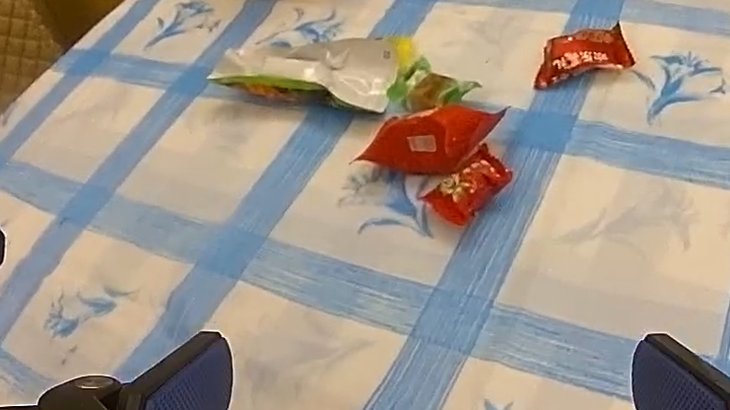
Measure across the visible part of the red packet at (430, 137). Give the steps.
Real span ≈ 3.1 cm
Edges: (430, 109), (430, 173)
Apparent span = 173 − 109 = 64 px
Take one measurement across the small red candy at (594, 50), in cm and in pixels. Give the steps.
Real span ≈ 4.8 cm
Edges: (541, 64), (626, 43)
Apparent span = √((626 − 541)² + (64 − 43)²) = 88 px
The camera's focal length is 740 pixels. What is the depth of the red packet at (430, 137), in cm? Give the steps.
Depth = focal length × real span / apparent span = 740 × 3.1 / 64 = 35.8 cm
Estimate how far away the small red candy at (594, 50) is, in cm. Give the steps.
Depth = focal length × real span / apparent span = 740 × 4.8 / 88 = 40.4 cm
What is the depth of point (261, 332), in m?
0.312
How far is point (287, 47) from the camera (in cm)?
46.8
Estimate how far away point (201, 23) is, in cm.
51.4
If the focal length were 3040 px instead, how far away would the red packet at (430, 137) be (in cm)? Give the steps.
Depth = focal length × real span / apparent span = 3040 × 3.1 / 64 = 147.2 cm
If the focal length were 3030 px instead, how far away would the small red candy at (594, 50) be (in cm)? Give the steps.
Depth = focal length × real span / apparent span = 3030 × 4.8 / 88 = 165.3 cm
